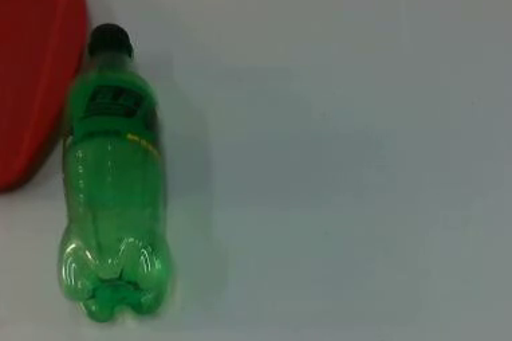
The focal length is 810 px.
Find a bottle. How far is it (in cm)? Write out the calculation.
Position in the image: (113, 259)
Edges: (63, 173), (162, 173)
Span in the image = 162 - 63 = 99 px
Actual span ≈ 5.8 cm
Depth = focal length * actual span / span in the image = 810 * 5.8 / 99 = 47.5 cm
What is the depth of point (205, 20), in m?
0.664
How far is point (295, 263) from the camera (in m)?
0.500
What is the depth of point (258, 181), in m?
0.546
